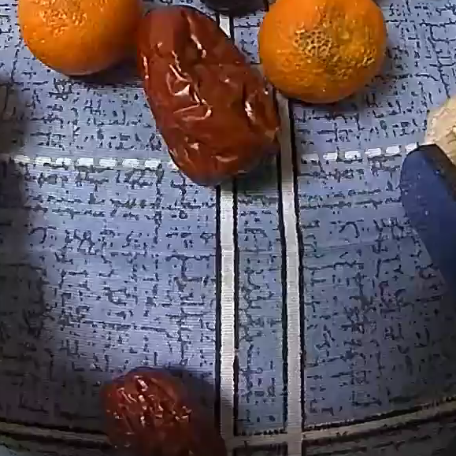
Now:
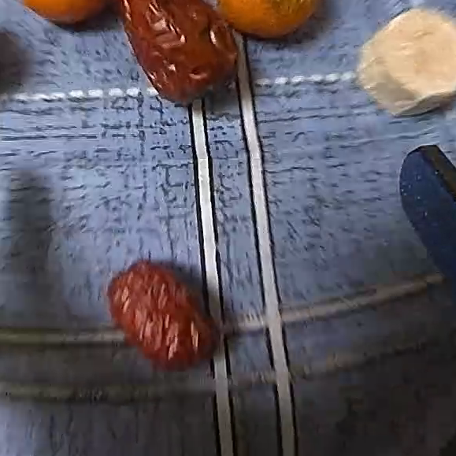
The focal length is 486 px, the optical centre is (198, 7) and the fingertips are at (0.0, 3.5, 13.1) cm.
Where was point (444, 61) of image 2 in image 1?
out of view
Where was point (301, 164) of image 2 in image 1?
[346, 259]
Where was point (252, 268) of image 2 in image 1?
[276, 379]
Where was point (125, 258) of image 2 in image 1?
[126, 358]
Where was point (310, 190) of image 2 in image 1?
[355, 290]
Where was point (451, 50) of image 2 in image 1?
out of view
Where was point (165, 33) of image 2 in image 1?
[188, 104]
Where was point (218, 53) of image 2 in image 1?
[254, 130]
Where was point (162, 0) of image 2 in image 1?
[188, 60]
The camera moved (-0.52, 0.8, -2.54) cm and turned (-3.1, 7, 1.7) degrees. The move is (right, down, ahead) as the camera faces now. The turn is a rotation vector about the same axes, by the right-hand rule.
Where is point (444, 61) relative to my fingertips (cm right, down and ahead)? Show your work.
In image 1: out of view, so can't triangulate
Estimated depth ~ 12.8 cm
Right of the camera ~ 7.2 cm
Down from the camera ~ 1.6 cm
Offset = (right, down, depth) - fingertips = (7.2, 1.6, 12.8) - (0.0, 3.5, 13.1) = (7.2, -1.9, -0.3) cm
If I closed now, would that point be between the fingertips? no
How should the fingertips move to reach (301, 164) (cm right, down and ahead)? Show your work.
In image 1: (346, 259)
Lens distortion: too large to triangulate
Estimated depth ~ 12.9 cm
Right of the camera ~ 2.9 cm
Down from the camera ~ 4.4 cm
Offset = (right, down, depth) - fingertips = (2.9, 4.4, 12.9) - (0.0, 3.5, 13.1) = (2.9, 0.9, -0.2) cm
If I closed now, would that point be between the fingertips? maybe
